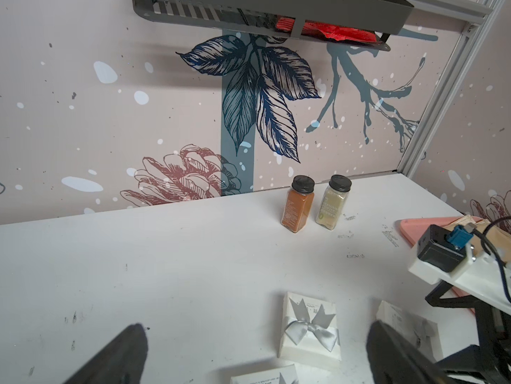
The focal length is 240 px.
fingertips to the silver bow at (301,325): 24 centimetres.
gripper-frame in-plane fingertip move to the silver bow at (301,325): 6 centimetres right and 18 centimetres down.
